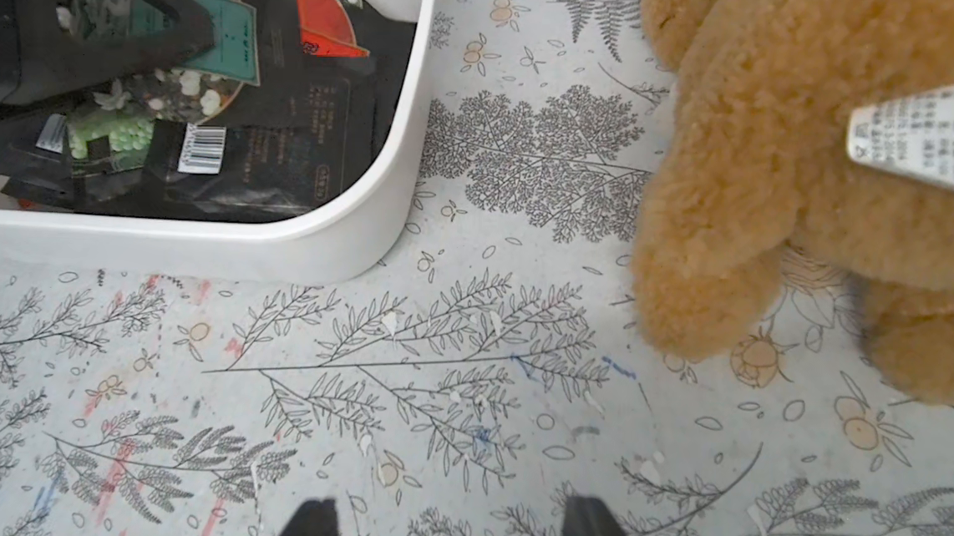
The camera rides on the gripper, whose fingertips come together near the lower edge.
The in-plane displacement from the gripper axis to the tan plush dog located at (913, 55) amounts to 100 mm right and 61 mm up.
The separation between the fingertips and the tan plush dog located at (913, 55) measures 133 mm.
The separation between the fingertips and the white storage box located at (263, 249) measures 140 mm.
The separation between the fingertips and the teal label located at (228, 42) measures 202 mm.
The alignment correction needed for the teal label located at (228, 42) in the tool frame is 94 mm left and 41 mm up.
